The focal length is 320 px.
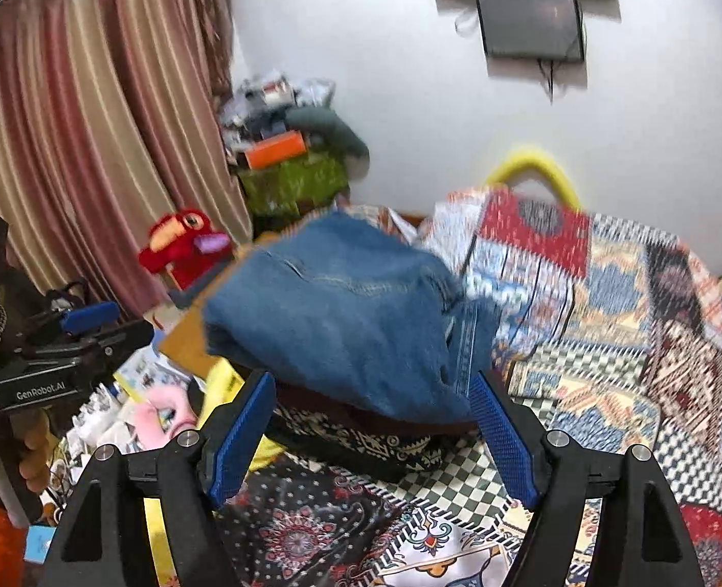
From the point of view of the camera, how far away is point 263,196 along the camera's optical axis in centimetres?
154.4

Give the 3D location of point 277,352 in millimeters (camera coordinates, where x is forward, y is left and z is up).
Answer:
(215, 59, -41)

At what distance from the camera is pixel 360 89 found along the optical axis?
133.6 cm

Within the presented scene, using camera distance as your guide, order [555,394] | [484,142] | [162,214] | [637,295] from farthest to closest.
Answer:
[162,214] → [484,142] → [637,295] → [555,394]

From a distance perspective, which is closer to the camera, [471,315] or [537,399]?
[471,315]

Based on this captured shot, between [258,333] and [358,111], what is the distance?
1.541 m

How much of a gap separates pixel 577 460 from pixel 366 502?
34.3 cm

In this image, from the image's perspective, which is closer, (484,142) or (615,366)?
(615,366)

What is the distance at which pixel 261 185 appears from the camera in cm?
149.2

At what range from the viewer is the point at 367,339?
0.215 metres

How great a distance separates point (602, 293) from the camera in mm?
458

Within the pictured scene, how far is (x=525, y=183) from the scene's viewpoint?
118.1 centimetres

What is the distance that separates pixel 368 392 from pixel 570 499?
0.147 metres

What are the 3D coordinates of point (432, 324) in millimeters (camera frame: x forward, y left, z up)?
(208, -48, -21)

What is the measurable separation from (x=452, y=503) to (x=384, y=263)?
0.903 ft

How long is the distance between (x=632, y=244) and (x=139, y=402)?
1234 millimetres

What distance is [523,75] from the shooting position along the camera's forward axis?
89.4cm

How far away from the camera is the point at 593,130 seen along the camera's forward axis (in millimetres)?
854

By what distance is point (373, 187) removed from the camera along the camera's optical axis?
5.543 ft

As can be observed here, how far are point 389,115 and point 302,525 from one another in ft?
5.138

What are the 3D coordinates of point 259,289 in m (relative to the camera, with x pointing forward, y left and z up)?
(0.254, 0.084, 0.004)

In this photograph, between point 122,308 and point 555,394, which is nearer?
point 555,394

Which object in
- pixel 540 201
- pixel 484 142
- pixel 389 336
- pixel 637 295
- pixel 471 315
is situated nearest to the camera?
pixel 389 336
